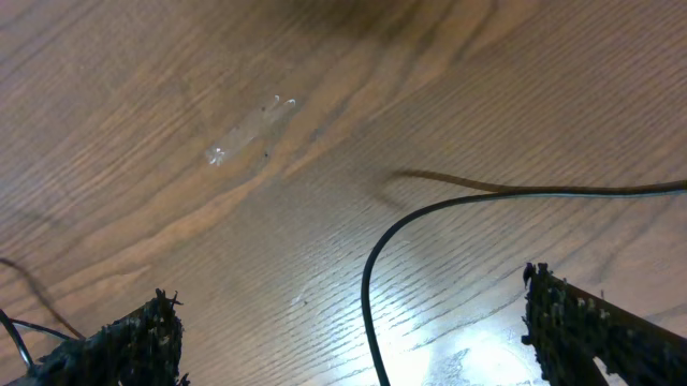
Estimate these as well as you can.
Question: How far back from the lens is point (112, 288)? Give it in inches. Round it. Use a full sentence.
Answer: Point (112, 288) sits 12 in from the camera.

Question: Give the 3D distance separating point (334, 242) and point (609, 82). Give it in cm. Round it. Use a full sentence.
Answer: The real-world distance between point (334, 242) and point (609, 82) is approximately 21 cm.

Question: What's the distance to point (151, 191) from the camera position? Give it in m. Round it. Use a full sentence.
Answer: The distance from the camera to point (151, 191) is 0.28 m.

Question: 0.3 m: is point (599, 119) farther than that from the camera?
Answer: No.

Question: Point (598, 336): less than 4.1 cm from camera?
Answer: No.

